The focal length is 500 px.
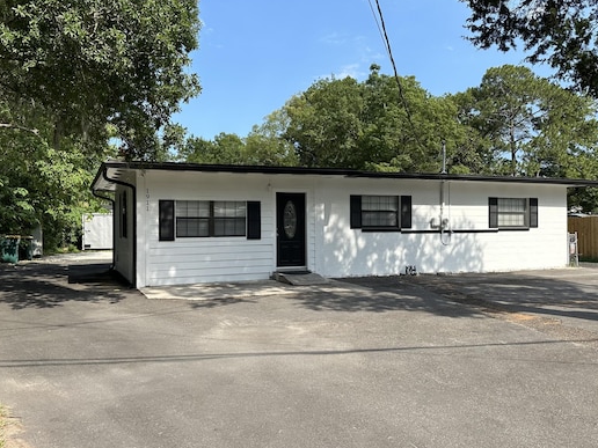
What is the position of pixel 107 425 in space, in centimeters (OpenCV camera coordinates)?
(-139, 146, 359)

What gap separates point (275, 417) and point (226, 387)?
815mm

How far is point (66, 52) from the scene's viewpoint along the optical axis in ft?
22.9

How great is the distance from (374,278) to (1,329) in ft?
28.1

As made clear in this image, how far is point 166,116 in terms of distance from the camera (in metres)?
9.35

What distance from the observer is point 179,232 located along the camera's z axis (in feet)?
37.1

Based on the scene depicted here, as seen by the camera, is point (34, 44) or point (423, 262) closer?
point (34, 44)

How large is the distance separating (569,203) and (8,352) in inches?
1478

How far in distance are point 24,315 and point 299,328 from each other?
4347 mm

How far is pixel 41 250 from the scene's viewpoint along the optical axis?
21.4m

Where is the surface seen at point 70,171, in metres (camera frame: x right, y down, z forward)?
(-7.31, -1.67, 15.80)

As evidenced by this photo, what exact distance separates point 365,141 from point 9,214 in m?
21.2

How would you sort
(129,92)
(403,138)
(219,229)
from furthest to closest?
(403,138), (219,229), (129,92)

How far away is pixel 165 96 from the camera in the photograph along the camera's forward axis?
8.90 meters

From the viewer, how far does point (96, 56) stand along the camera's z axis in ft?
22.2

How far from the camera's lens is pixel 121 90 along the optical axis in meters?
7.91

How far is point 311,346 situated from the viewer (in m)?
5.97

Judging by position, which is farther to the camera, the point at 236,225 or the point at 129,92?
the point at 236,225

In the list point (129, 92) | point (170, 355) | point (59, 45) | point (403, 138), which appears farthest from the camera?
point (403, 138)

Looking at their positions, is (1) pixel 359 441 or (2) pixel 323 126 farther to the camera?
(2) pixel 323 126

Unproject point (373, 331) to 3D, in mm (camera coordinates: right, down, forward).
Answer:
(1005, 1450, 6763)

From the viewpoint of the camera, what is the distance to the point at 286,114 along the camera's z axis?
41060 mm

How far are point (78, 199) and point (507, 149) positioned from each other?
1084 inches
